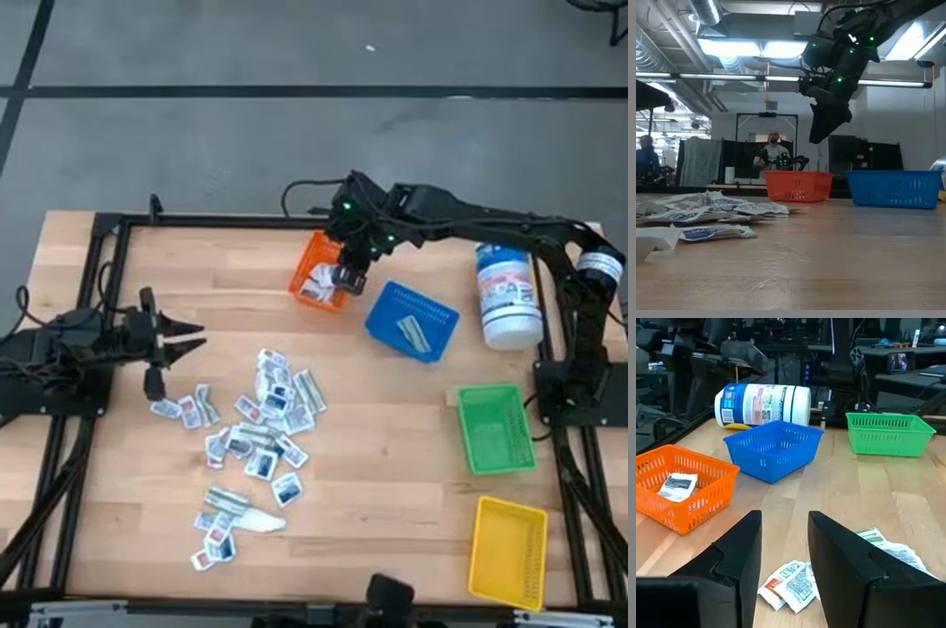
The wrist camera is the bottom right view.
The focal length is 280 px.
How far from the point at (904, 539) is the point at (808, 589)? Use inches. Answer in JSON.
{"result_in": 5.8}
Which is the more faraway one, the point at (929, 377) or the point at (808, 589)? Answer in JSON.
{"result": "point at (929, 377)"}
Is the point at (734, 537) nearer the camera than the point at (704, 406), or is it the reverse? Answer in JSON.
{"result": "point at (734, 537)"}
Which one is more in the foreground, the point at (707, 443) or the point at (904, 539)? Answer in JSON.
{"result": "point at (904, 539)"}
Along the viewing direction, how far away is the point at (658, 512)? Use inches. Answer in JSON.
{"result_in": 12.9}
